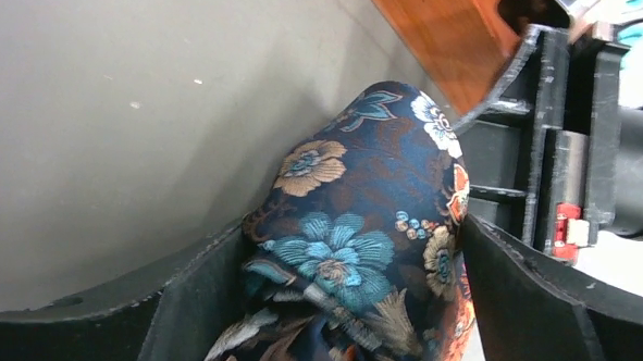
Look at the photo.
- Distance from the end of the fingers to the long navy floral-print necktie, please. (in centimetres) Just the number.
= 5.1
